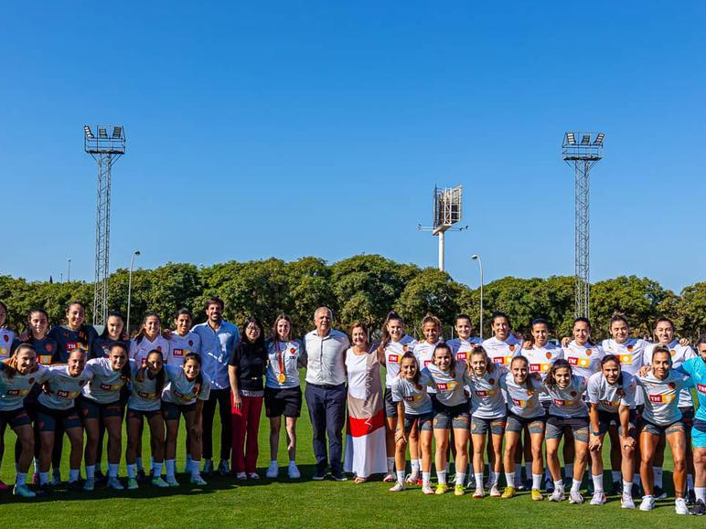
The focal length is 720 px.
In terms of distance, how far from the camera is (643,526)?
6455 millimetres

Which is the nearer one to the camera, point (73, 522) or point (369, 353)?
point (73, 522)

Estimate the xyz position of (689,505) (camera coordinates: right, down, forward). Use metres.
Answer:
(3.37, 2.42, 7.34)

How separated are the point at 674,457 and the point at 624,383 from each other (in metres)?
0.85

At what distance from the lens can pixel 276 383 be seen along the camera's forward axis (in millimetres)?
8573

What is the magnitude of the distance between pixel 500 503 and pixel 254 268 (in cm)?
4369

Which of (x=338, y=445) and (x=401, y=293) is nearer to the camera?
(x=338, y=445)

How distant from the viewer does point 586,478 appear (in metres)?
8.46

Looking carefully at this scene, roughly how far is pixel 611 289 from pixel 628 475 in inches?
1824

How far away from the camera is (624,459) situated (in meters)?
7.23

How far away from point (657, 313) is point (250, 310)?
27.8m

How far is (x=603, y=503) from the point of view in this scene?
7316mm

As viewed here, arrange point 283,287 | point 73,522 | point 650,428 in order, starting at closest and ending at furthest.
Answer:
1. point 73,522
2. point 650,428
3. point 283,287

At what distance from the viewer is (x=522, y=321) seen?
48970mm

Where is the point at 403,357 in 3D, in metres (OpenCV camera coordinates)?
(0.53, 0.99, 7.60)

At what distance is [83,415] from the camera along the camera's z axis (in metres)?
7.41

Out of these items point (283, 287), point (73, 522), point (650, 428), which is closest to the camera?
point (73, 522)

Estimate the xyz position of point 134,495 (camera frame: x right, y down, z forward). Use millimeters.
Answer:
(-2202, 2337, 7148)

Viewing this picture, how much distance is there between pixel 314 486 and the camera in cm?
783

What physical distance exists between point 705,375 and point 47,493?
6.65 m

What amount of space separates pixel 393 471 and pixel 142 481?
9.48 feet

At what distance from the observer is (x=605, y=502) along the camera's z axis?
292 inches

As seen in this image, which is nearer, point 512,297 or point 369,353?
point 369,353
